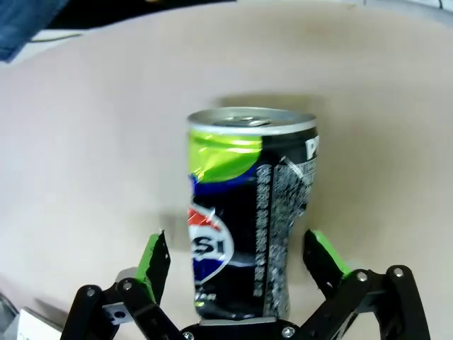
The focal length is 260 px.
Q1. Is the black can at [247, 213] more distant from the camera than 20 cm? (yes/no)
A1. No

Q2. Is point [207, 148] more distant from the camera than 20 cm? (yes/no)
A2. No

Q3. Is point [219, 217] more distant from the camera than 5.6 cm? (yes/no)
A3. Yes

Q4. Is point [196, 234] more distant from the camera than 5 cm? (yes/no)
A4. Yes

